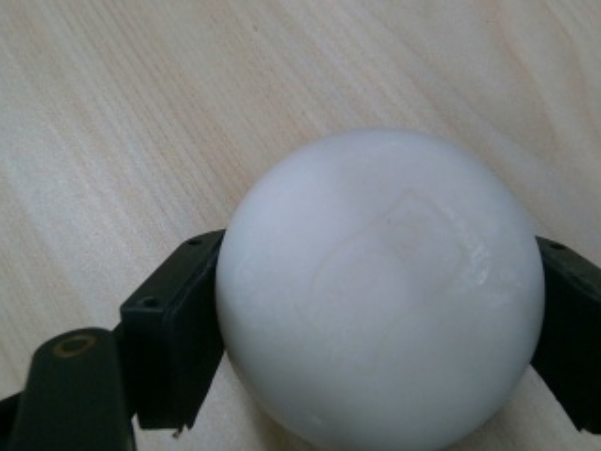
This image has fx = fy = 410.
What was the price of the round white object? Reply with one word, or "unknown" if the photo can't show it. Unknown
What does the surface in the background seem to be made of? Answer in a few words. Light wood or wood-look laminate
Seen from the camera, which is farther off, pixel (250,365) or pixel (145,151)? Pixel (145,151)
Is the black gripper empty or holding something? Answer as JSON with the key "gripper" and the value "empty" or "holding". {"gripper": "holding"}
